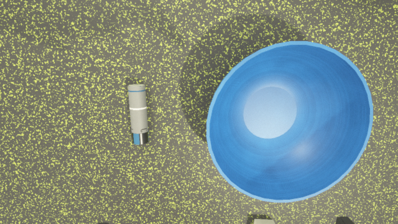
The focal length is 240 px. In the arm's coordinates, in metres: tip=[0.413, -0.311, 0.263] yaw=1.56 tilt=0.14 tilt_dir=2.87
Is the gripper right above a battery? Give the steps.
Battery: pixel (138, 114)
Where the gripper would land: (202, 119)
Offset right in the image ≈ -0.069 m
Offset up in the image ≈ 0.013 m
Image right, in the arm's axes = (cos(yaw), sin(yaw)) = (cos(1.56), sin(1.56)) = (0.011, 1.000)
Image up, in the arm's axes = (-sin(yaw), cos(yaw)) = (-1.000, 0.011)
Move = offset right * image right + offset up * image up = -0.069 * (0.011, 1.000) + 0.013 * (-1.000, 0.011) = (-0.014, -0.069) m
New position = tip + move = (0.413, -0.311) + (-0.014, -0.069) = (0.399, -0.380) m
Distance to move = sqrt((-0.014)^2 + (-0.069)^2) = 0.070 m
Lined up (within 0.02 m)? 0.070 >= 0.02, so no
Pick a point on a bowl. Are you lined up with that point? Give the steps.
Bowl: pixel (289, 121)
Where the gripper would land: (202, 119)
Offset right in the image ≈ 0.101 m
Offset up in the image ≈ -0.005 m
Image right, in the arm's axes = (cos(yaw), sin(yaw)) = (cos(1.56), sin(1.56)) = (0.011, 1.000)
Image up, in the arm's axes = (-sin(yaw), cos(yaw)) = (-1.000, 0.011)
Move = offset right * image right + offset up * image up = 0.101 * (0.011, 1.000) + (-0.005) * (-1.000, 0.011) = (0.006, 0.101) m
New position = tip + move = (0.413, -0.311) + (0.006, 0.101) = (0.419, -0.210) m
Distance to move = sqrt(0.006^2 + 0.101^2) = 0.101 m
Lined up (within 0.02 m)? 0.101 >= 0.02, so no
